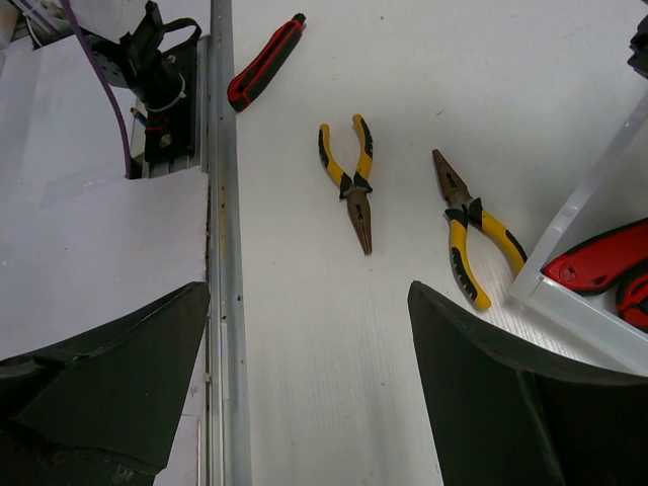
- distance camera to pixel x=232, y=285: 418 mm
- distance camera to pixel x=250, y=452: 347 mm
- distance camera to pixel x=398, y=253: 375 mm
